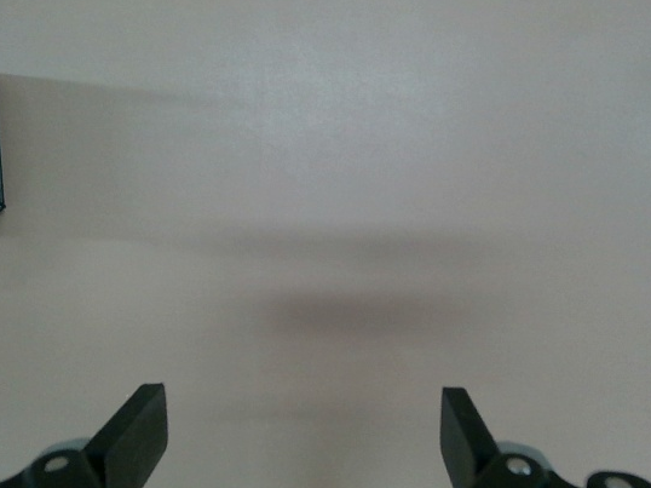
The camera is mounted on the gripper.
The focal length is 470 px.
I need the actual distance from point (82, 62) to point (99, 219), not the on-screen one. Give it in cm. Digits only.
17.7
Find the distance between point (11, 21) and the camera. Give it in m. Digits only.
0.513
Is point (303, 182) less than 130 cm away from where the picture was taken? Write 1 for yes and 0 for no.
1
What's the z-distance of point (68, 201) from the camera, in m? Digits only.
0.550
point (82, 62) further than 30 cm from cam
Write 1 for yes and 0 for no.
1
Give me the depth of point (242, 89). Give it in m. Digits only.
0.520
